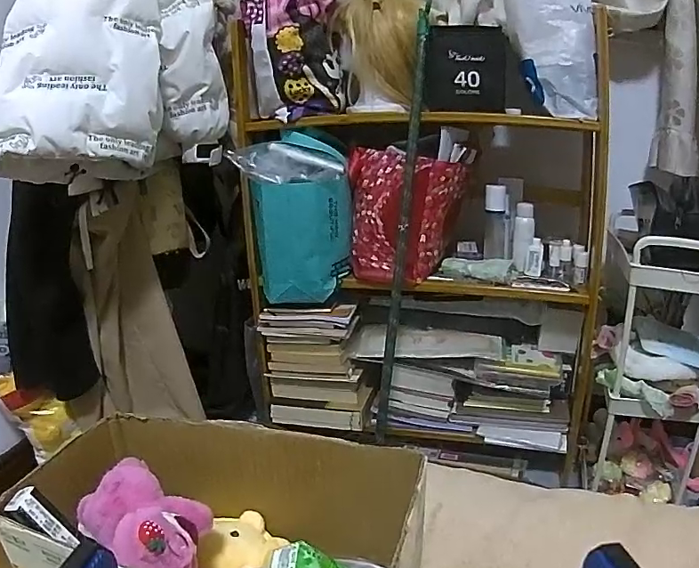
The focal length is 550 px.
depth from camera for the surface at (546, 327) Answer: 107.2 cm
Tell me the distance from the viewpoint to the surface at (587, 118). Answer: 87.7 cm
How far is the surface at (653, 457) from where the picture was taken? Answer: 100.0 cm
